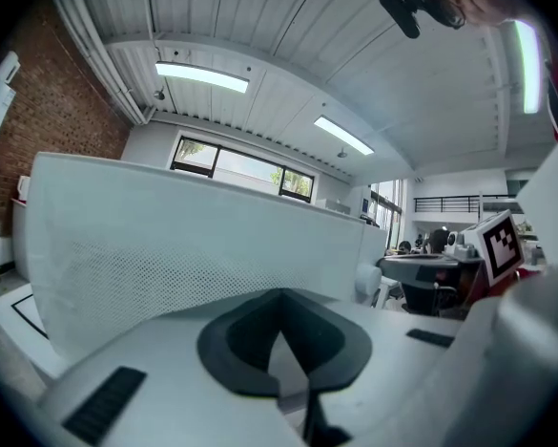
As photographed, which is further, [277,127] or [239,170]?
[239,170]

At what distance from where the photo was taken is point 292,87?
4.962ft

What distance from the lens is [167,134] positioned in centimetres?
218.3

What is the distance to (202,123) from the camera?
7.780 feet

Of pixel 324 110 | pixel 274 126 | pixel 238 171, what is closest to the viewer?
pixel 324 110

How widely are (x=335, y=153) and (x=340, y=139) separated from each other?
1.786 ft

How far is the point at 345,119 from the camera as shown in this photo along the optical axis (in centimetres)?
191.5

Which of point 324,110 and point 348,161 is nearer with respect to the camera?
point 324,110

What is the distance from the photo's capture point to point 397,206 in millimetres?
4172

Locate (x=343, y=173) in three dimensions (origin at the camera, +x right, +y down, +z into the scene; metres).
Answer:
(1.924, -1.481, 3.912)

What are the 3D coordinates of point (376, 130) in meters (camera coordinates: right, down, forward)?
(1.493, -1.419, 1.716)

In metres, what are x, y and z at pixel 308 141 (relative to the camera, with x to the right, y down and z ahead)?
(0.638, -1.755, 2.802)

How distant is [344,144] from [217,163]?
9.022 ft

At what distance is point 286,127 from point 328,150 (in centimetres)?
113.0

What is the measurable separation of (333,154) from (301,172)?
3.008 ft

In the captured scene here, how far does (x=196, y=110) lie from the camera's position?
206.9cm

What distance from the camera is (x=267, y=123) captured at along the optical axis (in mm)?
2404

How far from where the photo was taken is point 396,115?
1433 mm

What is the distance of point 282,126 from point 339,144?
1223mm

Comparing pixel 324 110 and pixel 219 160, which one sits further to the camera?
pixel 219 160

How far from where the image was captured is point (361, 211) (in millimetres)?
4222

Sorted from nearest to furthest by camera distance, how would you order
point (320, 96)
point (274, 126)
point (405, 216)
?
point (320, 96)
point (274, 126)
point (405, 216)

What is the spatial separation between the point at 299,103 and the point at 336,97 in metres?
0.65
